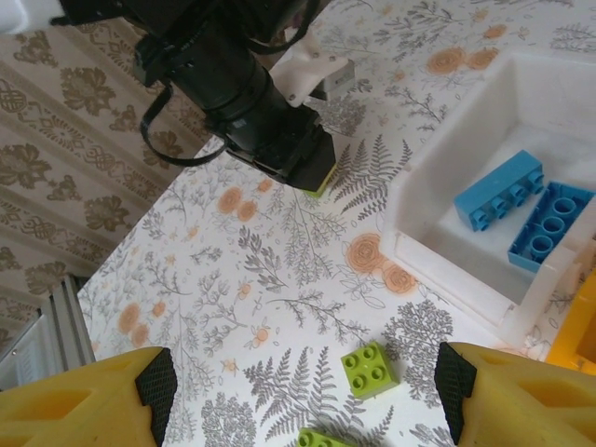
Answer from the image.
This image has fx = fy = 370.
Suppose the blue brick seen at (504, 190) leans over sideways onto the green block seen at (367, 367). Which side of the blue brick seen at (504, 190) should be propped, right or left, camera's view? Answer: left
If the camera photo were rotated 360 degrees, which side of the blue brick seen at (504, 190) would the green block seen at (367, 367) appear on: left or right? Answer: left
Taking image rows numbered from the bottom, is the row of the green block seen at (367, 367) minus the row of the blue brick seen at (504, 190) negative or positive? Answer: negative
